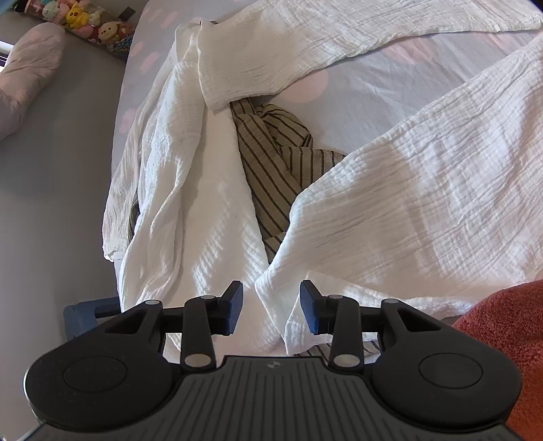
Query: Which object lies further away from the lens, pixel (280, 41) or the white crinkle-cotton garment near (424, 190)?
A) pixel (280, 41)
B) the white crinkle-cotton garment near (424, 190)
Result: A) pixel (280, 41)
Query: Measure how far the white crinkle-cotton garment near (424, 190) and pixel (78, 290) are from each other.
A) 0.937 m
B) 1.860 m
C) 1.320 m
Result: C) 1.320 m
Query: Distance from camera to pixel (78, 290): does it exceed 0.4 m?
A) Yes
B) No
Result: A) Yes
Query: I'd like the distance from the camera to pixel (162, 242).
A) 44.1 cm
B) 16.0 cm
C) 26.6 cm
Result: C) 26.6 cm
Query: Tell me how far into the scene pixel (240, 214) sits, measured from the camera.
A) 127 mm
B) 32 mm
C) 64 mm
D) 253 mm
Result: D) 253 mm
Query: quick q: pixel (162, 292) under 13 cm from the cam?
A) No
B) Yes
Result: A) No
